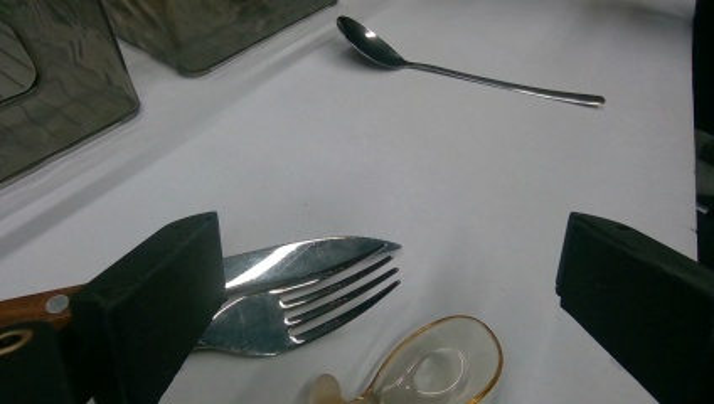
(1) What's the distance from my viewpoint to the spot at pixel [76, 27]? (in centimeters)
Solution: The depth is 14.0 cm.
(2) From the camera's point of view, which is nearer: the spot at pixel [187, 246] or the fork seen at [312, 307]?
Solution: The spot at pixel [187, 246], by the look of it.
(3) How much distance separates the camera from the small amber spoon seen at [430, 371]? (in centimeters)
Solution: It's about 12.3 cm away.
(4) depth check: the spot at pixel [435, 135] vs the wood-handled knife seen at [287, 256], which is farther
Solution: The more distant is the spot at pixel [435, 135].
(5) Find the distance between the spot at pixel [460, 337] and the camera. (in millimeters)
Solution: 133 mm, roughly.
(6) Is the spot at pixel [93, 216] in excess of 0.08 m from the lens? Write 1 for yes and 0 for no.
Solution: 1
